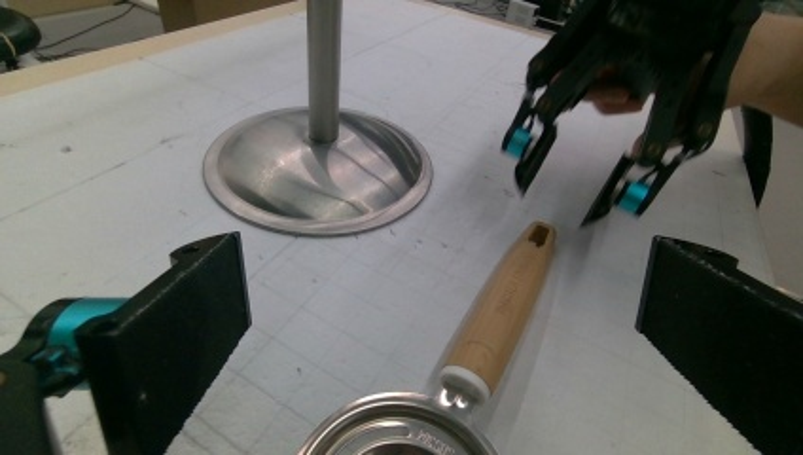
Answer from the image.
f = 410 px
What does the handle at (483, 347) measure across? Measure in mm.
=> Roughly 23 millimetres.
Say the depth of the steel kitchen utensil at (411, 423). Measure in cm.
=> It's roughly 14.7 centimetres from the lens.
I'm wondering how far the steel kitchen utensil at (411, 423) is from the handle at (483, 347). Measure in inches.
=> About 1.6 inches apart.
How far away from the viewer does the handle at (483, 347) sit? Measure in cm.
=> 16.1 centimetres.
